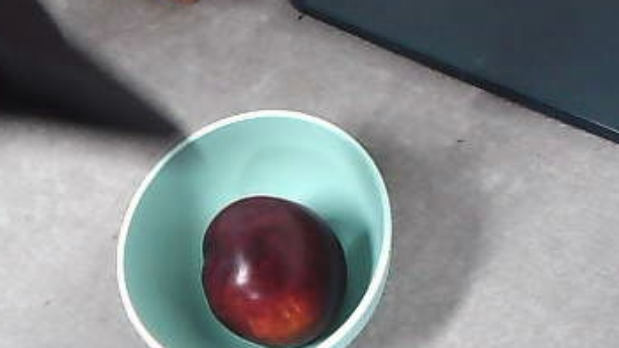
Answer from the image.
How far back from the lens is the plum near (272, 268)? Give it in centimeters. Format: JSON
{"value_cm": 31.7}

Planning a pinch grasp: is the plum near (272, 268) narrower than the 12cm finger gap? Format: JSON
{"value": true}

